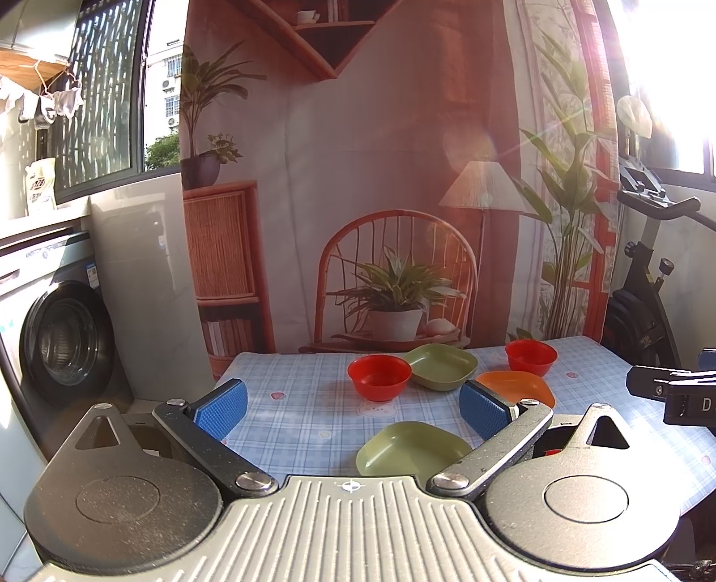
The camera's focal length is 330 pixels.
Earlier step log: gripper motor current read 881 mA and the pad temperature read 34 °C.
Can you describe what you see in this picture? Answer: A gripper with blue pads faces a table with a blue plaid cloth holding colourful bowls and plates, with a printed room-scene backdrop behind it, a washing machine on the left and an exercise bike on the right.
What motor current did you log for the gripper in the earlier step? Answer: 881 mA
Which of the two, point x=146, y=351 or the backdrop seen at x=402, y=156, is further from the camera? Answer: point x=146, y=351
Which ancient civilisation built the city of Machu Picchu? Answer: The Inca
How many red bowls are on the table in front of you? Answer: Two red bowls
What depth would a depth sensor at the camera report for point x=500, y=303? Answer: 0.835 m
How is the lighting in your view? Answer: It is bright daylight, with the window at the upper right overexposed.
